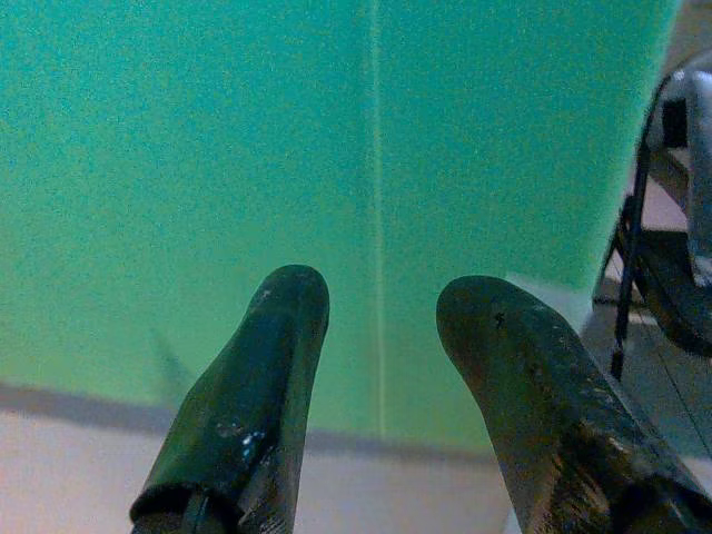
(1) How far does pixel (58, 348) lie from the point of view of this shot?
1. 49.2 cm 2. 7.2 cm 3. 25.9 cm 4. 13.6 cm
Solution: 3
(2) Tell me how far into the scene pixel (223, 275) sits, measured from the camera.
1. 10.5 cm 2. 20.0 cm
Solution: 2
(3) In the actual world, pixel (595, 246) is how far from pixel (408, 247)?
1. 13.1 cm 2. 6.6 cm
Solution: 2
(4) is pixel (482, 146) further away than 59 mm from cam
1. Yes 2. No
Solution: 1
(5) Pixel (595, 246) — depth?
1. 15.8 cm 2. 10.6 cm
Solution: 1
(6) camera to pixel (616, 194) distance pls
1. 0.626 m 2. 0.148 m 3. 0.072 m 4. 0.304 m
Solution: 2
